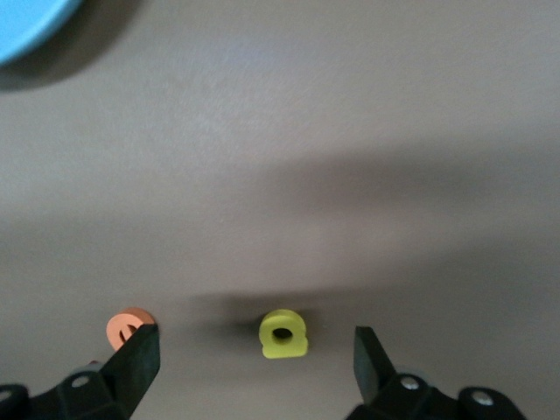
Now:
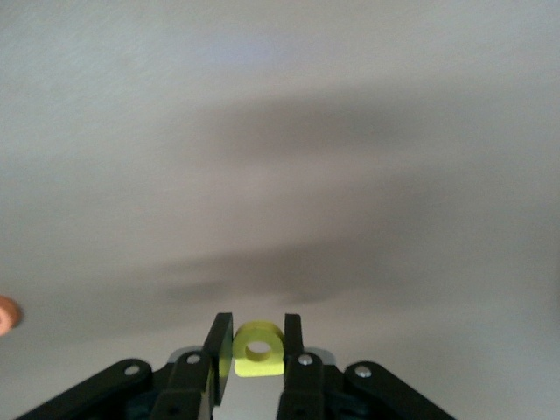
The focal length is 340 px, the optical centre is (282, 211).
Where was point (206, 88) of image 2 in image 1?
[378, 73]
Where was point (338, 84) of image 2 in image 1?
[541, 57]
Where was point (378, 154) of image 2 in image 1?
out of view
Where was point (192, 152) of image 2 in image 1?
[357, 147]
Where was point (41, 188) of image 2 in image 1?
[193, 190]
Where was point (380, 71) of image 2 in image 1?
out of view
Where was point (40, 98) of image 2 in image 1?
[204, 94]
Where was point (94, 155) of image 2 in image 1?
[251, 152]
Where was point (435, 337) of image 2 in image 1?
out of view
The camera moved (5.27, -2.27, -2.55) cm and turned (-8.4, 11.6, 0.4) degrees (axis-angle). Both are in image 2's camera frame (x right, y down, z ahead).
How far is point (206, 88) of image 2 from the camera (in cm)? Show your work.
In image 1: (378, 73)
Lens distortion: small
Without the rotation = (378, 73) rotated by (8.4, -11.6, -0.4) degrees = (310, 17)
Shift in x = 310 - 206 = 104 px
Pixels from centre = 310 - 282 = 28 px
Depth = (focal length * move right - pixels from centre * move ahead) / shift = (340 * 5.27 - 28 * (-2.55)) / 104 = (1791.8 - (-71.4)) / 104 = 1863.2 / 104 = 17.9 cm
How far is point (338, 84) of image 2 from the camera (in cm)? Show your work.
In image 1: (541, 57)
Lens distortion: small
Without the rotation = (541, 57) rotated by (8.4, -11.6, -0.4) degrees = (459, 15)
Shift in x = 459 - 338 = 121 px
Pixels from centre = 459 - 282 = 177 px
Depth = (focal length * move right - pixels from centre * move ahead) / shift = (340 * 5.27 - 177 * (-2.55)) / 121 = (1791.8 - (-451.35)) / 121 = 2243.15 / 121 = 18.5 cm
